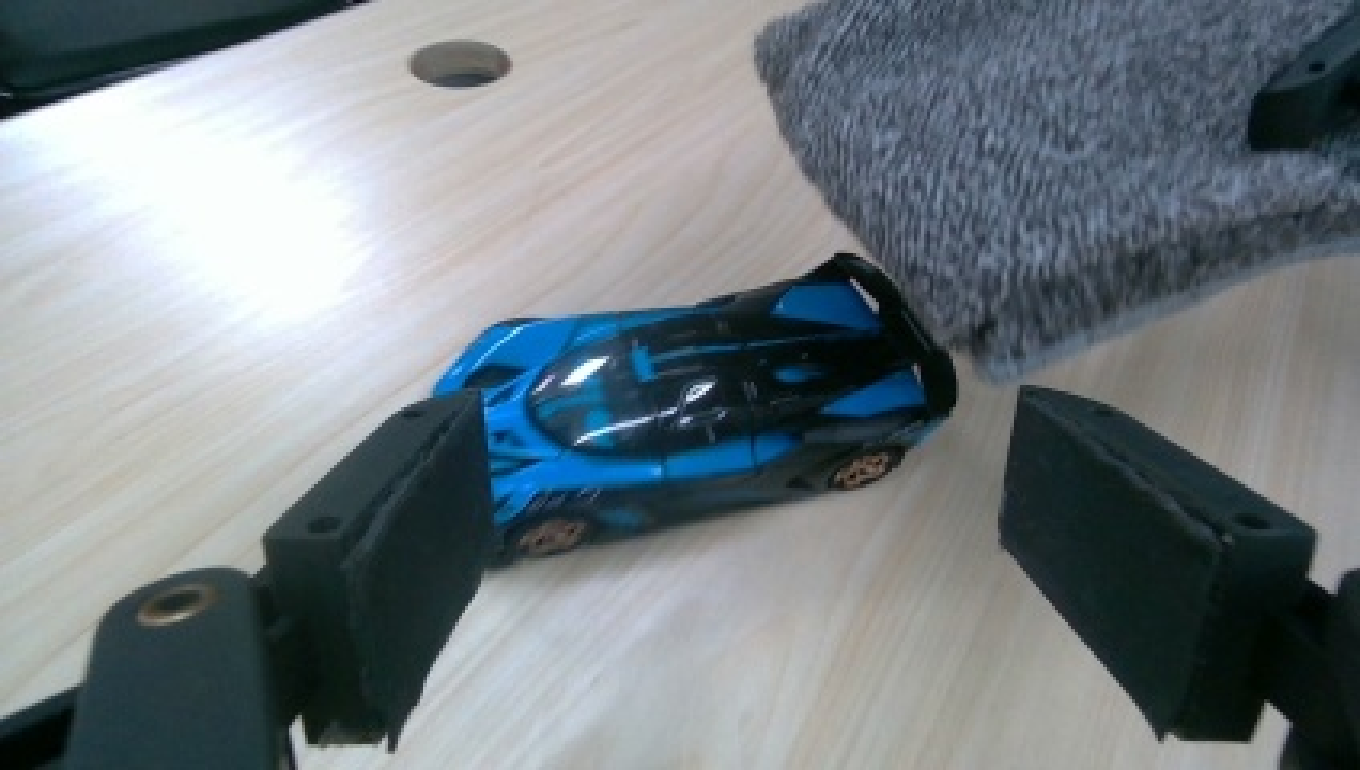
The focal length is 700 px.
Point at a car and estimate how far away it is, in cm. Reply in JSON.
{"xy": [758, 396], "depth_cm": 18.7}
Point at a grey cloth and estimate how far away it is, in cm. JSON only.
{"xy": [1011, 129], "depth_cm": 14.9}
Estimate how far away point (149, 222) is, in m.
0.252
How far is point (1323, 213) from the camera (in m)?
0.146
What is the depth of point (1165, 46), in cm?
15.5
